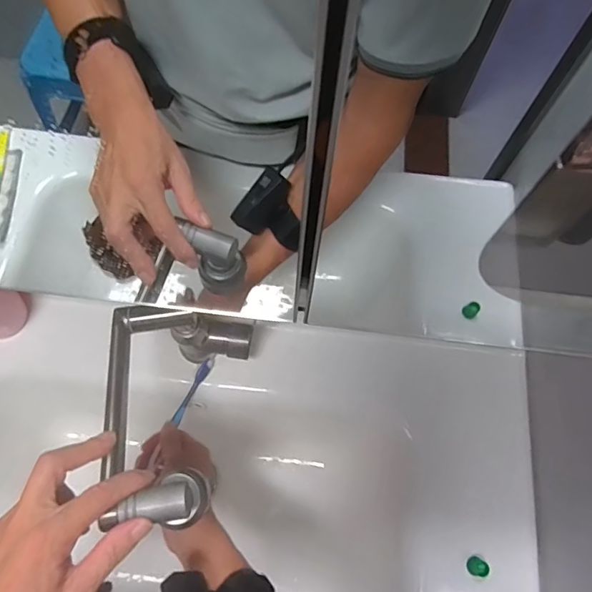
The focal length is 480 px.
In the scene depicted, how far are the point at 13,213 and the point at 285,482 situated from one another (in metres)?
0.515

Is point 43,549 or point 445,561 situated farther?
point 445,561

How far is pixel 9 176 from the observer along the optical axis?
0.661 meters

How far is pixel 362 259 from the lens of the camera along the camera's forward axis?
69.4 centimetres

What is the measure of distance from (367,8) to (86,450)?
0.414m

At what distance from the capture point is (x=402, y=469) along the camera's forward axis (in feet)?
1.833

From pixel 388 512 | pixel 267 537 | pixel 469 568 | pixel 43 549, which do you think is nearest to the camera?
pixel 43 549

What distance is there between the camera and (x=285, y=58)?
1.577 ft

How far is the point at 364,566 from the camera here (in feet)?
1.794

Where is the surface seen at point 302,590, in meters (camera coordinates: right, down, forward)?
(0.007, 0.357, 0.581)

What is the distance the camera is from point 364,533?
0.563 metres

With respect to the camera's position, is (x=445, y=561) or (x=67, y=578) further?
(x=445, y=561)

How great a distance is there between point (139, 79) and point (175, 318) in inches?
8.89

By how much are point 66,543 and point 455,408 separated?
1.357ft

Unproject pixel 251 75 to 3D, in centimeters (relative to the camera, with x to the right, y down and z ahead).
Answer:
(-4.6, -22.6, 49.0)

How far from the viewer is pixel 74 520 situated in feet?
1.075

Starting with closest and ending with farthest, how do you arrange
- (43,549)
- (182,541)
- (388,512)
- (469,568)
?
(43,549) → (182,541) → (469,568) → (388,512)

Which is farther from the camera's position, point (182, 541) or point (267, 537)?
point (267, 537)

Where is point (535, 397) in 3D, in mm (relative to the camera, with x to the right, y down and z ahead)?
(272, 115, 543)

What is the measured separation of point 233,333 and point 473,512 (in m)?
0.327

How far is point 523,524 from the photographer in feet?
1.676

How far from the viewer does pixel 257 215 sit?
1.683 feet

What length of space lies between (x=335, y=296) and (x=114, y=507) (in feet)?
1.451
